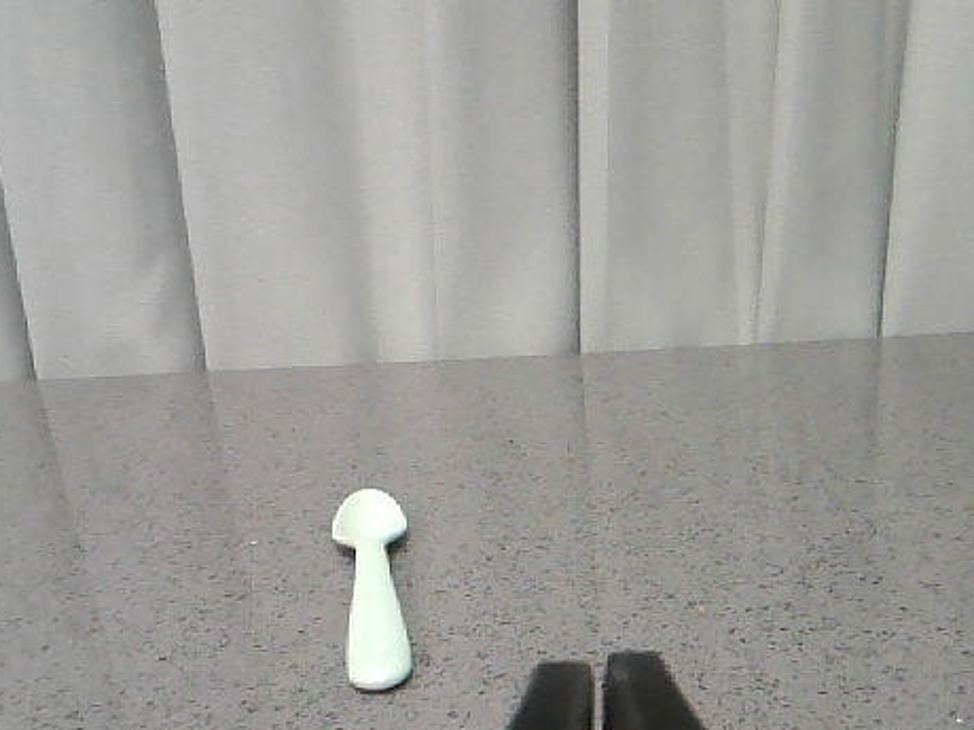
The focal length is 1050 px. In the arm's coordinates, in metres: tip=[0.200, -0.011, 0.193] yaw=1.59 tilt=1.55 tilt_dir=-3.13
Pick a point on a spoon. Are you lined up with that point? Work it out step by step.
Spoon: pixel (367, 523)
Where the gripper would land if lowered vertically: below the picture
Error right in the picture: about -0.097 m
Error up in the picture: about 0.317 m
Picture right, in the arm's axes = (cos(yaw), sin(yaw)) = (cos(1.59), sin(1.59)) = (-0.019, 1.000)
Picture up, in the arm's axes = (-sin(yaw), cos(yaw)) = (-1.000, -0.019)
Move = error right * picture right + error up * picture up = -0.097 * (-0.019, 1.000) + 0.317 * (-1.000, -0.019) = (-0.315, -0.103) m
Goal = tip + move = (0.200, -0.011) + (-0.315, -0.103) = (-0.115, -0.114) m
Distance to move = sqrt((-0.315)^2 + (-0.103)^2) = 0.331 m
Lined up (within 0.02 m)? 0.331 >= 0.02, so no
